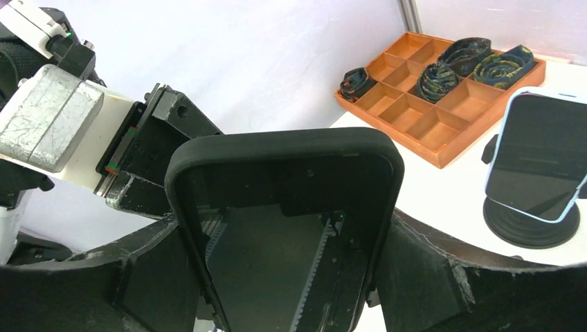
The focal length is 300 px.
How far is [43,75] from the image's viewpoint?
12.3 cm

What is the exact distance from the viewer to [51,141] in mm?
123

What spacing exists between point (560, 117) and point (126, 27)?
62.8 centimetres

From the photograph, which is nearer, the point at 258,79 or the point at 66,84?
the point at 66,84

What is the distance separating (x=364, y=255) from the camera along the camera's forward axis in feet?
0.382

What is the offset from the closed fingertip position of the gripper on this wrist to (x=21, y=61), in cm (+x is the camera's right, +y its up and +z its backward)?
(-16.1, 8.0, -2.9)

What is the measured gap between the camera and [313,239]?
0.113 metres

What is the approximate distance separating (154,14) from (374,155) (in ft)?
1.958

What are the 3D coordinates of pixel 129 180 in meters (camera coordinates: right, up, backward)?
(-0.091, -0.008, -0.167)

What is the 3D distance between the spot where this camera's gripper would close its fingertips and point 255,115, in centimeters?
60.6

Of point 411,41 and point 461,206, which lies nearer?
point 461,206

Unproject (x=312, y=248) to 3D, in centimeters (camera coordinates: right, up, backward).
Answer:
(0.8, -3.2, -11.5)

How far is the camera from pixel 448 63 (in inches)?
24.75

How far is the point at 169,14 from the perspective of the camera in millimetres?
552

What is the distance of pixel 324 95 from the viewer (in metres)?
0.798

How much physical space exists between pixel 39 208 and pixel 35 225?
0.142ft

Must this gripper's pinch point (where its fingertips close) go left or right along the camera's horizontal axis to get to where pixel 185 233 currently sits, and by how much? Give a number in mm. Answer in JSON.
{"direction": "left", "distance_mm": 35}

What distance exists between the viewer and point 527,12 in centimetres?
57.0

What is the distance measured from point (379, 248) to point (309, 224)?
31 millimetres

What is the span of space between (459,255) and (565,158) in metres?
0.283

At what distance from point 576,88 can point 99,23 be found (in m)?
0.841

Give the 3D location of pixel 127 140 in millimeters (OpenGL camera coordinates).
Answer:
(-98, 16, -177)

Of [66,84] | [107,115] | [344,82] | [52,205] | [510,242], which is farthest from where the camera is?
[344,82]

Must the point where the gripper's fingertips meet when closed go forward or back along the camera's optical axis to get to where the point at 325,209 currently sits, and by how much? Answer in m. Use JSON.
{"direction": "back", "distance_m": 0.045}

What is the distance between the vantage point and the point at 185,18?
0.567 meters

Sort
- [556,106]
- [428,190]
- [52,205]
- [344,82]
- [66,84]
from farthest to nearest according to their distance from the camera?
[344,82] > [52,205] > [428,190] > [556,106] > [66,84]

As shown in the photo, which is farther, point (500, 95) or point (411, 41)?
point (411, 41)
